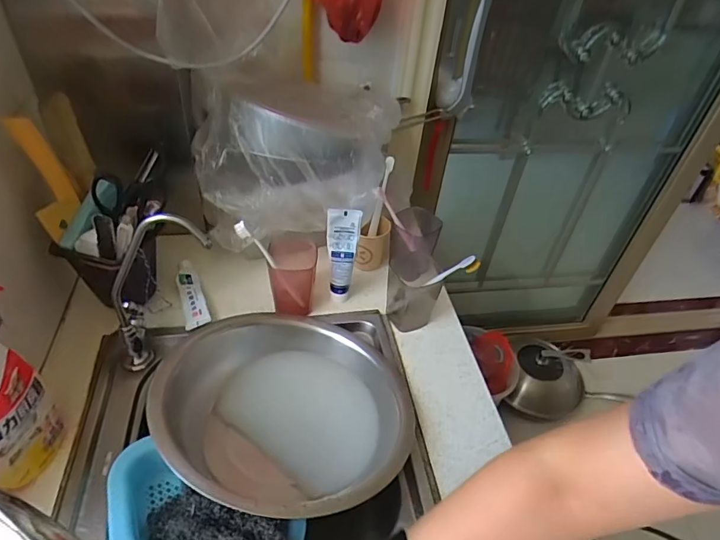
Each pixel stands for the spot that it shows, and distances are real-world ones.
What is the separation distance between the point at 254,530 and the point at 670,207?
5.242 ft

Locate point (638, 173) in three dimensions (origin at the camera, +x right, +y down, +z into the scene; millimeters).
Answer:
(856, -297, 1417)

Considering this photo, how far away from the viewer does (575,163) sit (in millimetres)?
1334

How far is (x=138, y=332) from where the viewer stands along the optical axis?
0.632m

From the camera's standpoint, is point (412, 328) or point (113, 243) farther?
point (412, 328)

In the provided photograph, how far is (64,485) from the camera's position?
1.654 ft

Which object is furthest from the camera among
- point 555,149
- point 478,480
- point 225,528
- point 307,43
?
point 555,149

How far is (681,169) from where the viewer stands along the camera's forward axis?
140.4 centimetres

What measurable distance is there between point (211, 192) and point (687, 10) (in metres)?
1.177

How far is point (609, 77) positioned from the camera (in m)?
1.189

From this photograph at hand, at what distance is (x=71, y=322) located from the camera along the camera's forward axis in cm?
69.4

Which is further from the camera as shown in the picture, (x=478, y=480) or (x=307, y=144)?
(x=307, y=144)

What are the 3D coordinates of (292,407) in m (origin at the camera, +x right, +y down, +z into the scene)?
(-0.092, 0.189, 0.630)

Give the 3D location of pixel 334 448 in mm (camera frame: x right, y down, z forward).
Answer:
(-33, 232, 597)

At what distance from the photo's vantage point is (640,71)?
116.3 centimetres

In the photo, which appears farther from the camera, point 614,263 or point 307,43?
point 614,263

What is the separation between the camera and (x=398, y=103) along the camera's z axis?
2.969ft

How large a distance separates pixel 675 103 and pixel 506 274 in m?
0.692

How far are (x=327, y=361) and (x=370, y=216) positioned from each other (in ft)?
0.785

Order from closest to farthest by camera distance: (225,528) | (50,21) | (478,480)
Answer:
(478,480) → (225,528) → (50,21)

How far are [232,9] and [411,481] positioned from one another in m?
0.710

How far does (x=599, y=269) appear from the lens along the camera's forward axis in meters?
1.681

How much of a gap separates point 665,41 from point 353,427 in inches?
47.00
